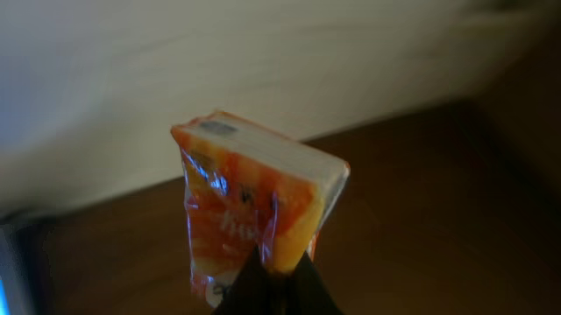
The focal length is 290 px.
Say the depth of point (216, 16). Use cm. 21.2cm
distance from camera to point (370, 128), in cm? 47.2cm
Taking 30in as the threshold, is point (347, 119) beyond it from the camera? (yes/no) No
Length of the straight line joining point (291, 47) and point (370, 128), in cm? 25.1cm
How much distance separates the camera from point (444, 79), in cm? 48.2cm
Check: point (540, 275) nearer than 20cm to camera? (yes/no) No
